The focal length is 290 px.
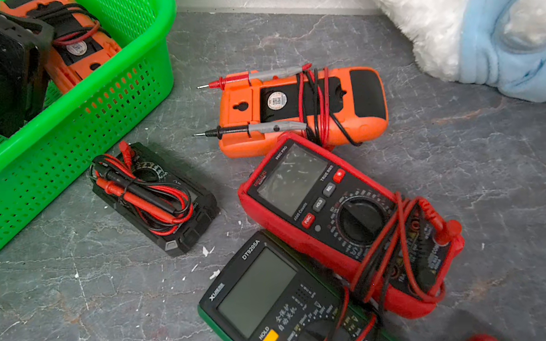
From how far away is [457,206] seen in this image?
27.6 centimetres

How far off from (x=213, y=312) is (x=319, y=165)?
0.144 m

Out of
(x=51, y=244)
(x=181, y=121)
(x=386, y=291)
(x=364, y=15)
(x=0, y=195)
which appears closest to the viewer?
(x=386, y=291)

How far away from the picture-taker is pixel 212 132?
0.297 m

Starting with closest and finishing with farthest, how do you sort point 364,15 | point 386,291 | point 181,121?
point 386,291 → point 181,121 → point 364,15

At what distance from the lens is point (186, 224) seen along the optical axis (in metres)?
0.261

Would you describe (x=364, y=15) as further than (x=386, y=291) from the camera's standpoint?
Yes

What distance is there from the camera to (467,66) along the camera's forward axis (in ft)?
0.979

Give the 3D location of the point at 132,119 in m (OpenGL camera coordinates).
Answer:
(-0.158, 0.051, -0.338)

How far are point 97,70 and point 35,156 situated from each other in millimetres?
90

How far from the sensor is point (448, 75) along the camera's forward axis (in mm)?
324

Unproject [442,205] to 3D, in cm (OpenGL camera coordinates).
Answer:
(16.3, -3.3, -27.8)

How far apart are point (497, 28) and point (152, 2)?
0.325m

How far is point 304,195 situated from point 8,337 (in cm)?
29.2

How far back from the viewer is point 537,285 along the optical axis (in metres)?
0.237

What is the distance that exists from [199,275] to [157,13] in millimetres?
247

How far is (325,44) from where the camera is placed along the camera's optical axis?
0.399 m

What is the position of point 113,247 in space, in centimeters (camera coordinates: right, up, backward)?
(-15.9, -7.3, -28.8)

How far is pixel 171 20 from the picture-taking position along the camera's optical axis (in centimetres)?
29.5

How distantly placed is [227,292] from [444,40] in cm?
29.9

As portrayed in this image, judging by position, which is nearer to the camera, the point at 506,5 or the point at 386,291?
the point at 386,291

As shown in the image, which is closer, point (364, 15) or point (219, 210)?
point (219, 210)

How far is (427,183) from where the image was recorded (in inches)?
11.44
